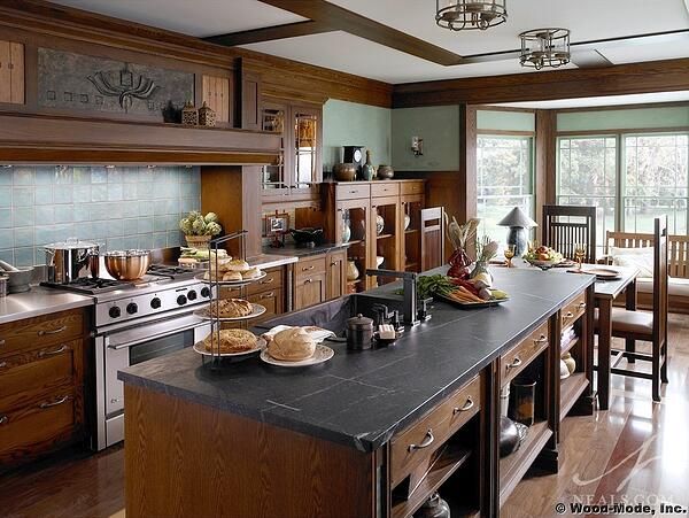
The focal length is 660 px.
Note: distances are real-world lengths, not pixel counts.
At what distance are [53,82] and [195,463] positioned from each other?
2.56m

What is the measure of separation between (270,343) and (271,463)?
50 centimetres

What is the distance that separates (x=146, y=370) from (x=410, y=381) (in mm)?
855

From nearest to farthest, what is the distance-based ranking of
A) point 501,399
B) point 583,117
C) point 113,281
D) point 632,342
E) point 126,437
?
1. point 126,437
2. point 501,399
3. point 113,281
4. point 632,342
5. point 583,117

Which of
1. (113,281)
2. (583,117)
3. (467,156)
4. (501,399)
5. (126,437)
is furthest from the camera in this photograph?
(583,117)

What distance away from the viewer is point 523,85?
652 cm

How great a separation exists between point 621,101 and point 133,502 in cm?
758

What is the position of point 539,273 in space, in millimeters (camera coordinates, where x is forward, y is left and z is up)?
(4211, -1234, -95)

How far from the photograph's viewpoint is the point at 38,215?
4.03 m

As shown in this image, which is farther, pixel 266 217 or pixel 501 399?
pixel 266 217

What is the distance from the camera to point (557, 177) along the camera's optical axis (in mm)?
8609

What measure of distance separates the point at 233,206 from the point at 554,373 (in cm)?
270

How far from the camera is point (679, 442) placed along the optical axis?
380 centimetres

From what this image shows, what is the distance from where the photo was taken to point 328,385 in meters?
2.04

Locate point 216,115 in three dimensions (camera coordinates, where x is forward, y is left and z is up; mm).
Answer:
(4727, 911, 1021)

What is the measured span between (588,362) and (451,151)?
3.52 metres

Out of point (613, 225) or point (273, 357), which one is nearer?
point (273, 357)

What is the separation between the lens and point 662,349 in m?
4.86

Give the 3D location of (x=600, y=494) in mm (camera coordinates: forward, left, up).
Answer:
(3209, -1234, -1137)

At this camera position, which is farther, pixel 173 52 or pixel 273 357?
pixel 173 52

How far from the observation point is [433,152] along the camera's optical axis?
23.9 feet

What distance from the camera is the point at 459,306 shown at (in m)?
3.20

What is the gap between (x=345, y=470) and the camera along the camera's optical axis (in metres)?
1.72
